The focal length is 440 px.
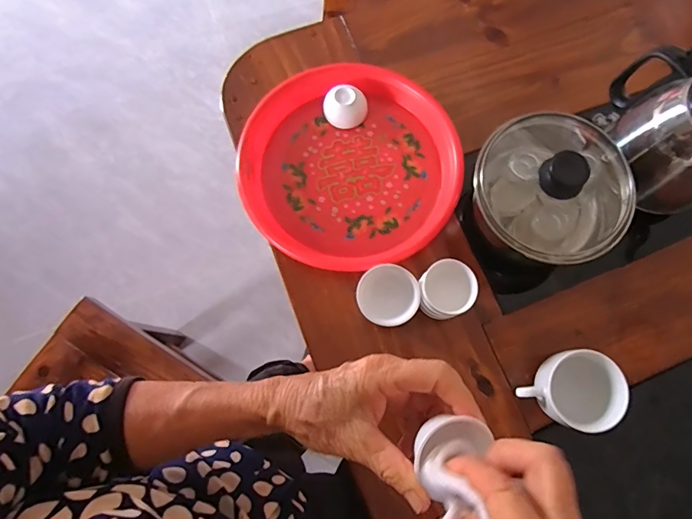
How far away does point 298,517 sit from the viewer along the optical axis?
1.170ft

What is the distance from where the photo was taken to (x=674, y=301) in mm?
473

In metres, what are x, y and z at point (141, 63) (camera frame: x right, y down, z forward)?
(-0.662, -0.642, 1.506)

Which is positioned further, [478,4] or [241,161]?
[478,4]

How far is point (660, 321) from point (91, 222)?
1.396 metres

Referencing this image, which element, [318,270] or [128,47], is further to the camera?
[128,47]

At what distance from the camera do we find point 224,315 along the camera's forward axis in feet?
4.053

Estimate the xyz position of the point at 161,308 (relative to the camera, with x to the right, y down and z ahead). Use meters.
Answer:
(-0.492, 0.132, 1.241)

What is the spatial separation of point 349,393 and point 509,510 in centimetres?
10.9

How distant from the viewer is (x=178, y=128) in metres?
1.417

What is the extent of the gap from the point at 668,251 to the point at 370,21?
0.483m

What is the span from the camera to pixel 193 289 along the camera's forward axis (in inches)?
49.19

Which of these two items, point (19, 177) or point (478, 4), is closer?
point (478, 4)

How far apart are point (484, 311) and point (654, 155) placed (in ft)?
0.829

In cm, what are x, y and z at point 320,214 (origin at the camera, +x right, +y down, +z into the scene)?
(-2.8, -5.3, 52.2)

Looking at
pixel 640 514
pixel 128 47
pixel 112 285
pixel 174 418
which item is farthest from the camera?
pixel 128 47

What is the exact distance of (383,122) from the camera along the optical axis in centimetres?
55.0

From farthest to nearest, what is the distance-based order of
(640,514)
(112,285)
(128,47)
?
(128,47) > (112,285) > (640,514)

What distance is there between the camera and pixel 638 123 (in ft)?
1.471

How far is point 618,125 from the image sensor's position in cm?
47.8

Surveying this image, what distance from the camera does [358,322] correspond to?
0.508 metres

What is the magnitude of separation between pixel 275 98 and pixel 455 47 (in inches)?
9.80

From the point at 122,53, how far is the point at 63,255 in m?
0.677
